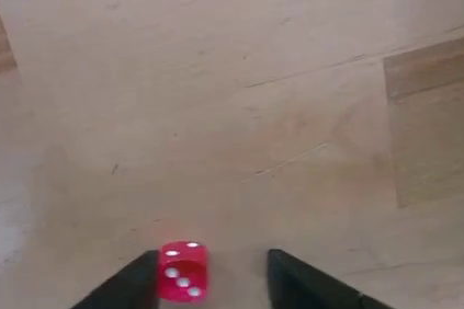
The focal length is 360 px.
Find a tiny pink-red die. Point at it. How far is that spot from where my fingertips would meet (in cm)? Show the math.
Where the fingertips would meet: at (216, 262), depth: about 11.0 cm
Tiny pink-red die: at (183, 274), depth: about 9.9 cm
Forward = object depth - fingertip depth = 9.9 - 11.0 = -1.1 cm
Right of the fingertips: about -1.0 cm
Down from the fingertips: about 0.2 cm
Distance = sqrt(forward^2 + right^2 + down^2) = sqrt((-1.1)^2 + (-1.0)^2 + 0.2^2) = 1.5 cm
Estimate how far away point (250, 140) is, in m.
0.097
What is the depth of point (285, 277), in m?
0.091
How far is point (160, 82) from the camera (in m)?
0.093
